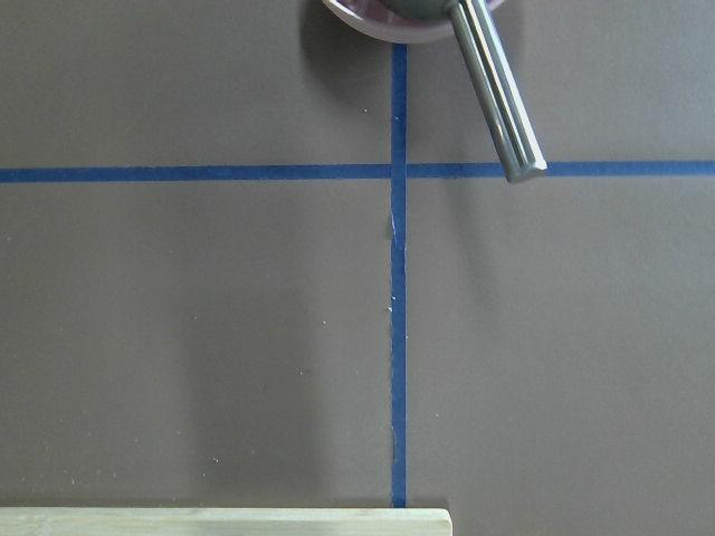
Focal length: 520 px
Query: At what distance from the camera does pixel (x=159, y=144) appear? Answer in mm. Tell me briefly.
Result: From the lens, pixel (x=159, y=144) is about 358 millimetres away.
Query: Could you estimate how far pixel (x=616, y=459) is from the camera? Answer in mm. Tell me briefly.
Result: By my estimate, pixel (x=616, y=459) is 355 millimetres from the camera.
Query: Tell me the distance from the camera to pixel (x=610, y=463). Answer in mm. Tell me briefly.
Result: Pixel (x=610, y=463) sits 355 millimetres from the camera.
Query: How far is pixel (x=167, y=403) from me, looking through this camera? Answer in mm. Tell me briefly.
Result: Measured from the camera, pixel (x=167, y=403) is 364 millimetres away.
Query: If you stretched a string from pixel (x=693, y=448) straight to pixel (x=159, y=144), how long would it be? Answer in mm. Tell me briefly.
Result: Between pixel (x=693, y=448) and pixel (x=159, y=144), the distance is 424 millimetres.
